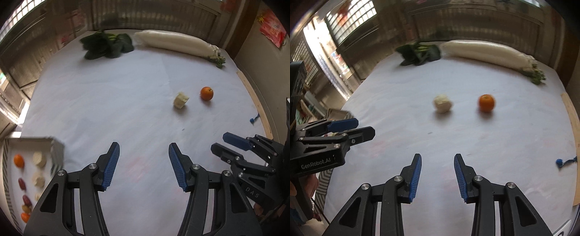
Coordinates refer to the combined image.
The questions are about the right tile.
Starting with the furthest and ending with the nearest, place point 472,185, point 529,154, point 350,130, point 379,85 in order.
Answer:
point 379,85
point 529,154
point 350,130
point 472,185

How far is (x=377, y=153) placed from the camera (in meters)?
0.189

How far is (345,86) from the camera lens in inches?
53.04

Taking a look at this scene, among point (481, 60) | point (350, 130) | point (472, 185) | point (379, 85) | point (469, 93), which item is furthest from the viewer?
point (379, 85)

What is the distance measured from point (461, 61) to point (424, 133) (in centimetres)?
26.3

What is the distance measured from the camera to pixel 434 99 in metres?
0.192

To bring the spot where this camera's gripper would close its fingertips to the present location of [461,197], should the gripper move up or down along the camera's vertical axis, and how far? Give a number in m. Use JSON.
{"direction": "down", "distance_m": 0.058}

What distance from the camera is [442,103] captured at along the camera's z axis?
185mm

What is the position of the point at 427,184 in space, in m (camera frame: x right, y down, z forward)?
(-0.011, 0.080, 0.147)

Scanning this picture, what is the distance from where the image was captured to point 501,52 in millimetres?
218

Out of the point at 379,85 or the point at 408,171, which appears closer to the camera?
the point at 408,171

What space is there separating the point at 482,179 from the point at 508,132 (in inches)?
5.04

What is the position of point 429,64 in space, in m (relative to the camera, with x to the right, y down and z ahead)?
(-0.021, -0.208, 0.320)

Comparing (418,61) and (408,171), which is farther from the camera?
(418,61)

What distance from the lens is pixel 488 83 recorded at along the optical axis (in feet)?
0.746

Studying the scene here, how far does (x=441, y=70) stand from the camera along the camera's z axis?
11.31 inches

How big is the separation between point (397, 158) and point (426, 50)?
390 mm

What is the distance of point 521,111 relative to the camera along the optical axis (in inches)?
6.87

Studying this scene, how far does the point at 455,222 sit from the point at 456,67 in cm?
35.3

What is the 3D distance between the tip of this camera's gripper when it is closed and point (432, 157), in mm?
39

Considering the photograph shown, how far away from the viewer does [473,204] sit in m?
0.120

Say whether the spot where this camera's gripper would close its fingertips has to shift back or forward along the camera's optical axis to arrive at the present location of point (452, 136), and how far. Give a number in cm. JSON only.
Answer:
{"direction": "forward", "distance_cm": 5.0}

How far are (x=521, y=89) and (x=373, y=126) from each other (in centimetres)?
36.4

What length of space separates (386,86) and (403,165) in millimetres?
250

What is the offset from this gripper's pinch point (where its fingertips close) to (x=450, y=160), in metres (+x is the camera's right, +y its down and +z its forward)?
(0.021, 0.010, 0.031)

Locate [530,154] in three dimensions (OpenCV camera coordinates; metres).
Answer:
(0.157, 0.042, 0.132)

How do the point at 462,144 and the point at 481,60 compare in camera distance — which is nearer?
the point at 462,144
